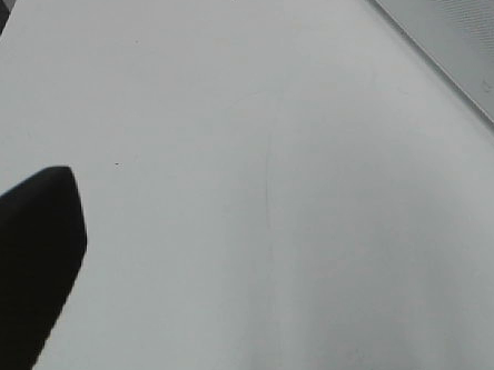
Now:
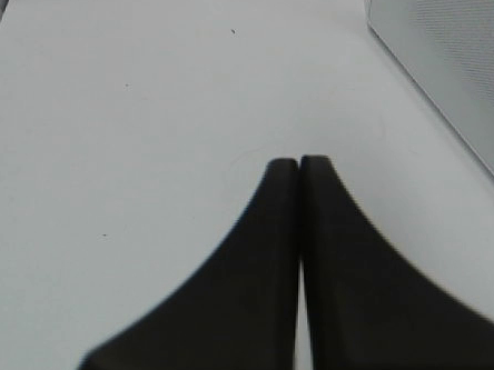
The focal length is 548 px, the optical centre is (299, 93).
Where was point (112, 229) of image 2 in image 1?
[123, 158]
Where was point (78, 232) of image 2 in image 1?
[92, 161]
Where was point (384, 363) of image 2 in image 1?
on the gripper
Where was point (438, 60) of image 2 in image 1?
[422, 3]
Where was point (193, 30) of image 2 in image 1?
out of view
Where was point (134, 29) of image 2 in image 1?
out of view
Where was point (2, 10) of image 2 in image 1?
out of view
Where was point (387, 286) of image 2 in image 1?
on the gripper
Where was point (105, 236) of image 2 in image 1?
[116, 164]
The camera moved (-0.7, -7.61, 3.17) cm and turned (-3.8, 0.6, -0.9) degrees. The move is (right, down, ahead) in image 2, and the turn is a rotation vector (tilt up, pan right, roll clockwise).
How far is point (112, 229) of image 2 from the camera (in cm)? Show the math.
In image 1: (123, 158)
Lens distortion: small
With the camera's turn undone = (123, 158) rotated by (3.8, -0.6, 0.9) degrees = (117, 119)
Parallax in y = 119 − 229 = -110 px
Pixels from centre = 119 − 93 = 26 px
Depth = (focal length × move down − pixels from centre × move ahead) / parallax = (548 × (-7.61) − 26 × 3.17) / (-110) = (-4170.28 − 82.42) / (-110) = -4252.7 / (-110) = 38.7 cm
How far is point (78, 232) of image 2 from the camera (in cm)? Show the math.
In image 1: (92, 161)
Lens distortion: small
With the camera's turn undone = (92, 161) rotated by (3.8, -0.6, 0.9) degrees = (86, 121)
Parallax in y = 121 − 232 = -111 px
Pixels from centre = 121 − 93 = 28 px
Depth = (focal length × move down − pixels from centre × move ahead) / parallax = (548 × (-7.61) − 28 × 3.17) / (-111) = (-4170.28 − 88.76) / (-111) = -4259.04 / (-111) = 38.4 cm
